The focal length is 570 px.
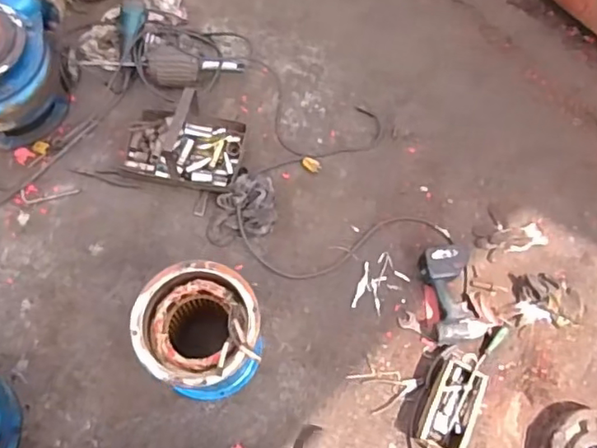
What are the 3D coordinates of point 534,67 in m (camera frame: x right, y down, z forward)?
(0.703, -0.464, 1.708)

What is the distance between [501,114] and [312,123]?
560mm

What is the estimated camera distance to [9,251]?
1.501 meters

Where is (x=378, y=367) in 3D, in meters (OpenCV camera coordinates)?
(0.199, 0.358, 1.430)

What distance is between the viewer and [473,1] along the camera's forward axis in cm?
178.3

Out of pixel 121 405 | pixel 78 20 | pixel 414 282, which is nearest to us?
pixel 121 405

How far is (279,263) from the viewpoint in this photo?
1.520 meters

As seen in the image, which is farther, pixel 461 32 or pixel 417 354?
pixel 461 32

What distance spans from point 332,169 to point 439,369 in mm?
607

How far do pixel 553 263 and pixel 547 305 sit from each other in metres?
0.128

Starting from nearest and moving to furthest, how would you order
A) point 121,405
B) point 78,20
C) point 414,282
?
1. point 121,405
2. point 414,282
3. point 78,20

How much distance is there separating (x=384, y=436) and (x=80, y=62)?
51.45 inches

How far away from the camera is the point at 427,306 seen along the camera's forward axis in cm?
149.4

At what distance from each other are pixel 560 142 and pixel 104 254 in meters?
1.334

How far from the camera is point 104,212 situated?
1.558 m

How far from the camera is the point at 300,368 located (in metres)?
1.435

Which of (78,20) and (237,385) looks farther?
(78,20)

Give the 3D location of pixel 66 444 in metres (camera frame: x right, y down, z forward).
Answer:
(-0.541, 0.513, 1.339)

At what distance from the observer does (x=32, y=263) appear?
1493 millimetres

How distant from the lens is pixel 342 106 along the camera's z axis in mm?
1697

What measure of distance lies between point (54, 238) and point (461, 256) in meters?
1.071

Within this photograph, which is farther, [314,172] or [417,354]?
[314,172]

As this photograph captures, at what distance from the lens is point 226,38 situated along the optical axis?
5.773 ft
